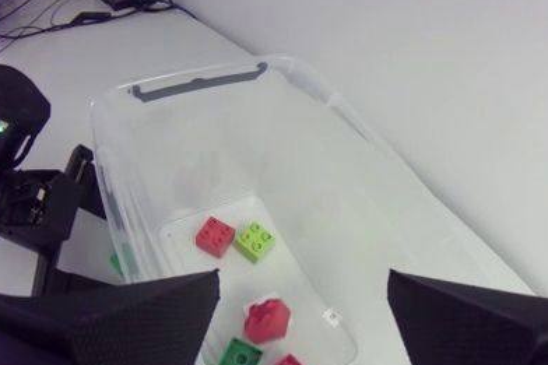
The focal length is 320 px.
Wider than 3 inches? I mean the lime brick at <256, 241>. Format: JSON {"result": false}
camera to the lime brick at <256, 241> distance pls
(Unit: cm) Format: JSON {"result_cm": 32.7}
